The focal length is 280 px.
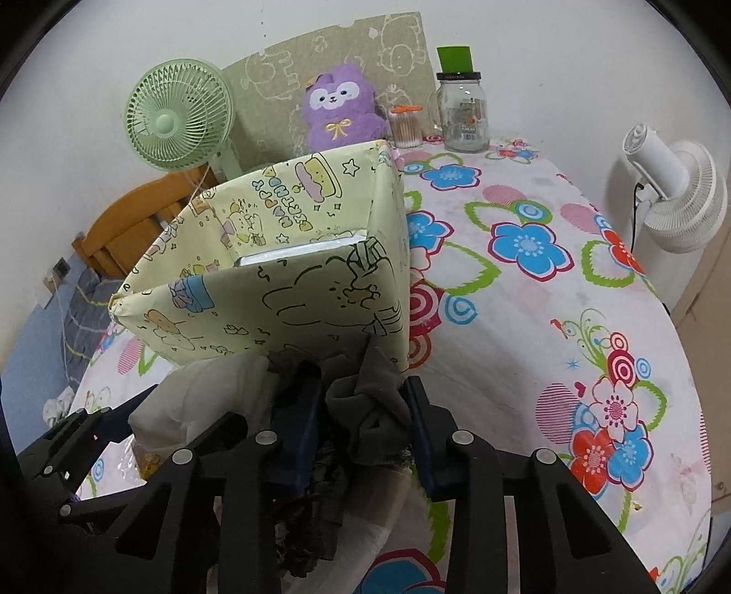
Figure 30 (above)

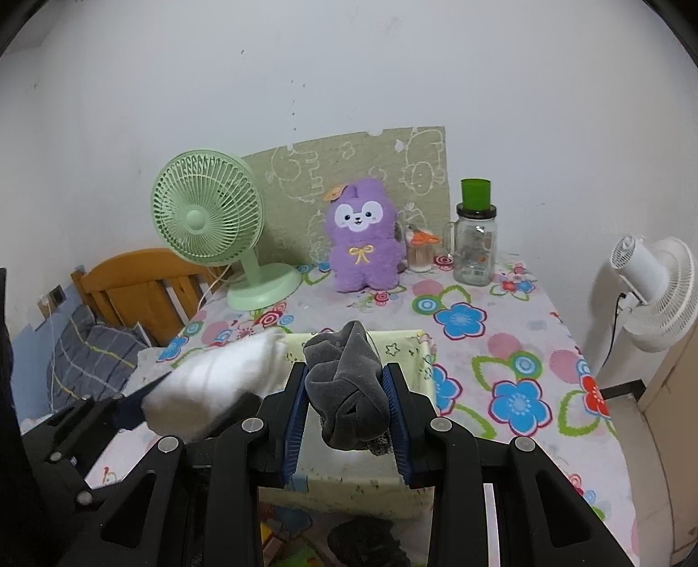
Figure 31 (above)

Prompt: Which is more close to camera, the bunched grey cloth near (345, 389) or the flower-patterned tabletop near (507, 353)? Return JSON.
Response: {"estimate": "bunched grey cloth"}

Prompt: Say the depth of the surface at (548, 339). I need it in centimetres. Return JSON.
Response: {"estimate_cm": 32.8}

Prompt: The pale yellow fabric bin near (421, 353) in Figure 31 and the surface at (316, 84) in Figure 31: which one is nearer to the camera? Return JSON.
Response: {"estimate": "pale yellow fabric bin near (421, 353) in Figure 31"}

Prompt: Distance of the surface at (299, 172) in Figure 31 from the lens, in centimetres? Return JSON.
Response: {"estimate_cm": 56.9}

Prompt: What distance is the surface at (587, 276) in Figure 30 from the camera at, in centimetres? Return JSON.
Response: {"estimate_cm": 17.8}

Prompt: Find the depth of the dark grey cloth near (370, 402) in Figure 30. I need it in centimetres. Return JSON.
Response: {"estimate_cm": 10.0}

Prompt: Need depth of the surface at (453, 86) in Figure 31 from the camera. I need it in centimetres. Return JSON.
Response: {"estimate_cm": 42.6}

